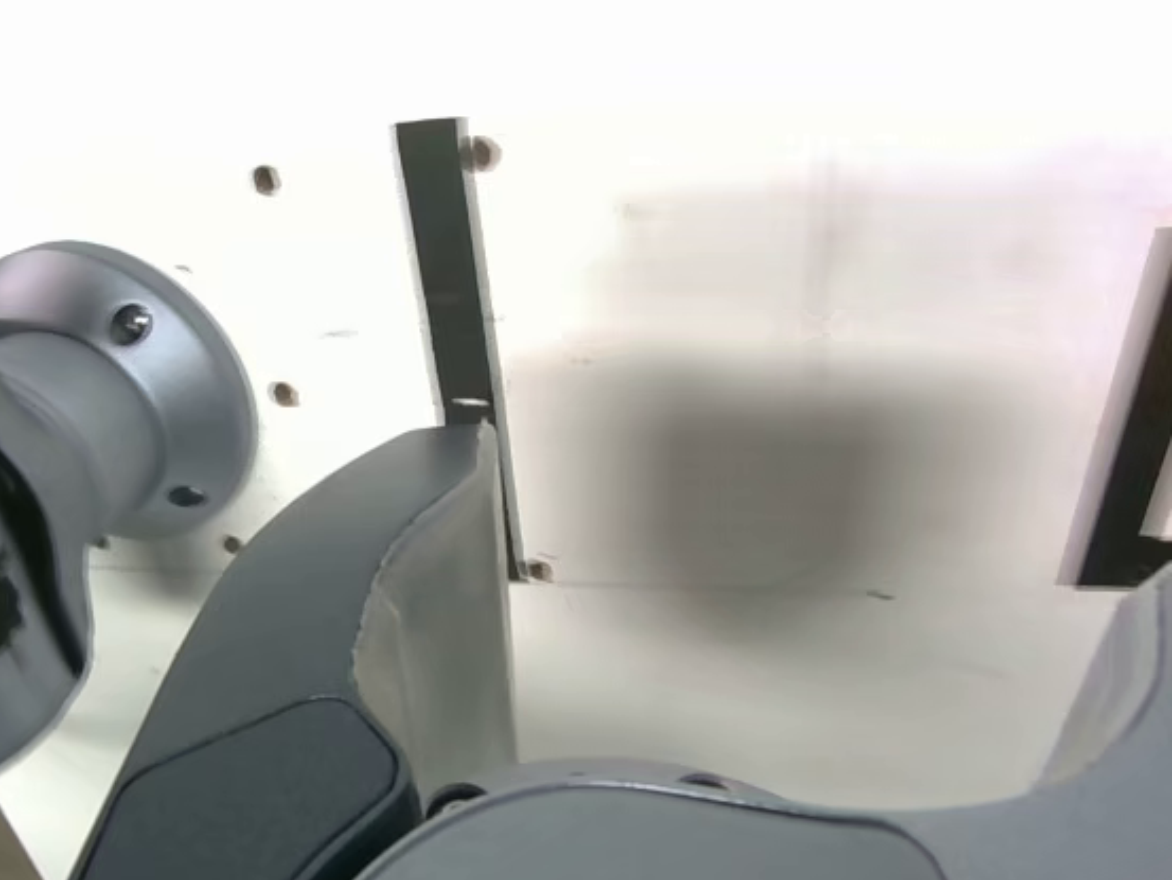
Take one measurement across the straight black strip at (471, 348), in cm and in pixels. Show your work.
Actual size ≈ 1.9 cm
Endpoints: (433, 355), (494, 345)
Size in the image = √((494 - 433)² + (355 - 345)²) = 62 px
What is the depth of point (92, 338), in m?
0.248
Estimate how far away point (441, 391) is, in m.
0.259
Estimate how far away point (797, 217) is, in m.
0.212
